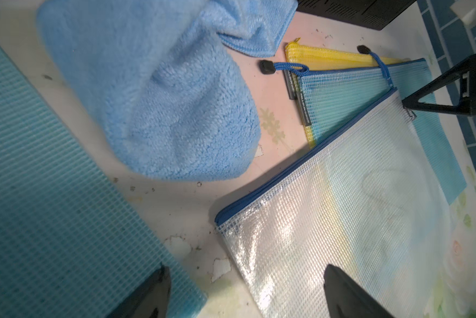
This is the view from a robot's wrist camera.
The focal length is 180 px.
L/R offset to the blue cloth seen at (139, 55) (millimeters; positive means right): -51
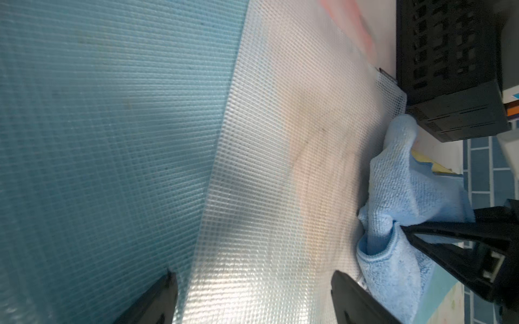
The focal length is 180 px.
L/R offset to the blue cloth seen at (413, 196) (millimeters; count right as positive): +151
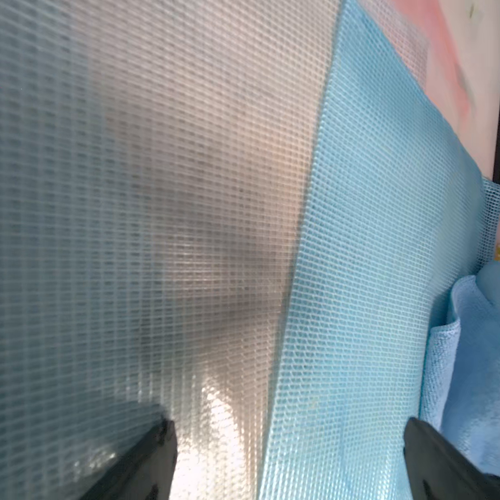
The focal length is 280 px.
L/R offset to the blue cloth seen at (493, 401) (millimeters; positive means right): +127
